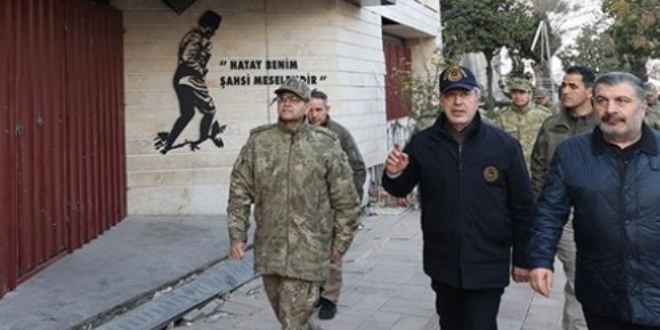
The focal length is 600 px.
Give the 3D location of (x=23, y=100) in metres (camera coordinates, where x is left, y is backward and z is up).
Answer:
(2.91, -5.31, 0.61)

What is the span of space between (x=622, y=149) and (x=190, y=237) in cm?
531

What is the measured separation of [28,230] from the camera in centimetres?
525

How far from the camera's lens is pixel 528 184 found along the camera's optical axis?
318cm

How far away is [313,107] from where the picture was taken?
16.4 ft

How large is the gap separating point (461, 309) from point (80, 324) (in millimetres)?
2754

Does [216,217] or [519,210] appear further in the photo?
[216,217]

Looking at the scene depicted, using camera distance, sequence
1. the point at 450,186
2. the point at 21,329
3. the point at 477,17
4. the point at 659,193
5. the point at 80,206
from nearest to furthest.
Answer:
the point at 659,193 < the point at 450,186 < the point at 21,329 < the point at 80,206 < the point at 477,17

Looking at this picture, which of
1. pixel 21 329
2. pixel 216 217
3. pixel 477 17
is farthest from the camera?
pixel 477 17

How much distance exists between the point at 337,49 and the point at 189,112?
251cm

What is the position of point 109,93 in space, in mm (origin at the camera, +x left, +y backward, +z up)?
(2889, -7521, 938)

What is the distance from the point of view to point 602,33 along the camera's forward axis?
112ft

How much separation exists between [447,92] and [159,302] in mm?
3106

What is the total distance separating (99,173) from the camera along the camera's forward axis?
7056mm

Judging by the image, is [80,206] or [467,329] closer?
[467,329]

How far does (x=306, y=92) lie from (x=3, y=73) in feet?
10.5

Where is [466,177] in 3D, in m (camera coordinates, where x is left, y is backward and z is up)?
(-0.66, -3.13, -0.06)

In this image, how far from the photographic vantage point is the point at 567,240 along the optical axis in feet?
13.5

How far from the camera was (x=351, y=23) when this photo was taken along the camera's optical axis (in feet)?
32.8

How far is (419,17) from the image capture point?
15379mm

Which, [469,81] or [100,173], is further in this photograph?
[100,173]

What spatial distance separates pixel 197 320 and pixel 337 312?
1.19 m

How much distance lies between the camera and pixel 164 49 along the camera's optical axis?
824 centimetres
